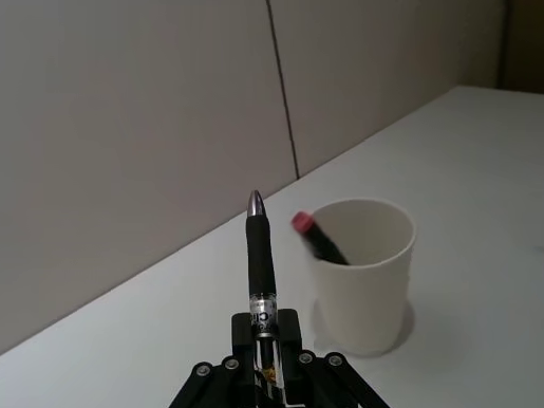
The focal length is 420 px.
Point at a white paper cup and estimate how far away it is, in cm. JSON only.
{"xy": [362, 294], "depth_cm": 29.3}
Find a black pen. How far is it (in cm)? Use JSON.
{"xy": [261, 267], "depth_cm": 18.2}
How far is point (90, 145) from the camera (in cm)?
42.4
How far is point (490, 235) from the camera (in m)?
0.438
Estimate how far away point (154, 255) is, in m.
0.507
